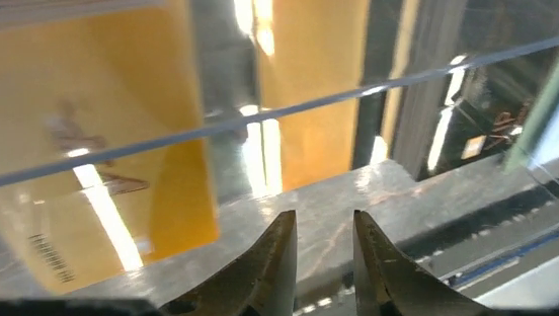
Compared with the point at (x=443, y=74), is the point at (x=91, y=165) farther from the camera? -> no
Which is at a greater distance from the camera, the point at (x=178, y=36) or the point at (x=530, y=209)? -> Looks like the point at (x=530, y=209).
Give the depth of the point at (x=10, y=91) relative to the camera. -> Somewhere near 4.5 in.
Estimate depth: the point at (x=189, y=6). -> 4.6 in from the camera.
